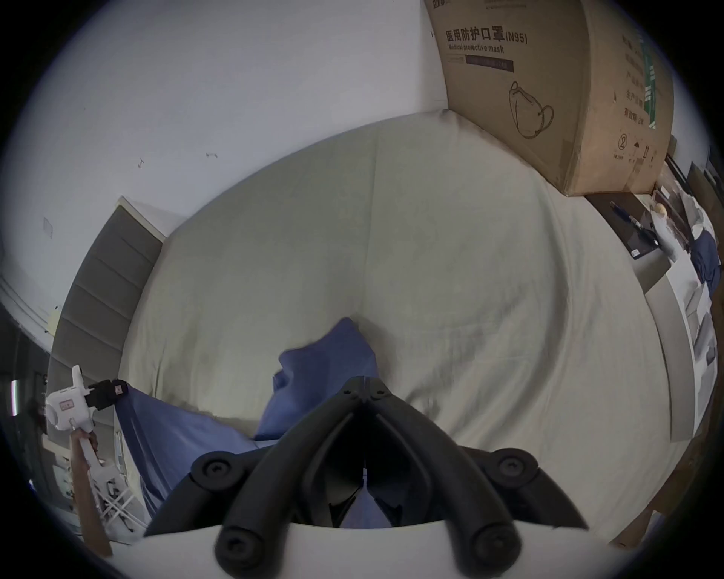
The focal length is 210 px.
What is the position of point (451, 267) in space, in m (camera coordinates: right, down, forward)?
(0.113, -0.029, 0.254)

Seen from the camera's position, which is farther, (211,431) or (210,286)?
(210,286)

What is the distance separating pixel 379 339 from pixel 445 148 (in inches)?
17.61

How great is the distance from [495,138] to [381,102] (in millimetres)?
410

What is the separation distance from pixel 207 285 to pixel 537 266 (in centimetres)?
60.6

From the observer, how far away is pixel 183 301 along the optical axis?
41.7 cm

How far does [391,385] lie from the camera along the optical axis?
209 mm

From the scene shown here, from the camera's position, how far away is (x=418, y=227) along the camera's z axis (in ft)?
0.99

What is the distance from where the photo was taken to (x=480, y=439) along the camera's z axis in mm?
153

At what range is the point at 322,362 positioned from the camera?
0.23 m

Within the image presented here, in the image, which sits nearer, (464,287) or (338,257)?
(464,287)

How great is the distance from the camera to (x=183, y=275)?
0.48m

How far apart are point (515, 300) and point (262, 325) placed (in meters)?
0.34

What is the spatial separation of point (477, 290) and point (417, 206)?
0.17 m

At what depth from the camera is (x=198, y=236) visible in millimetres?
576

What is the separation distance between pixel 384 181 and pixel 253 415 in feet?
1.47

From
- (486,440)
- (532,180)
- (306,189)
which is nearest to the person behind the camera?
(486,440)

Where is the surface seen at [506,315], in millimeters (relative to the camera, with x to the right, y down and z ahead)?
(162, 28, 204)

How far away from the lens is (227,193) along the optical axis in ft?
2.21

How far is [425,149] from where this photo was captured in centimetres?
41.4

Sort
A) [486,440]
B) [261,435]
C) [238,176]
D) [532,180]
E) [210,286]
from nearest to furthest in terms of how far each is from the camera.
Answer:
[486,440], [261,435], [532,180], [210,286], [238,176]

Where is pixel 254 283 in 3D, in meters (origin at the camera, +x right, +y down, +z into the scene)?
(-0.189, -0.011, 0.350)
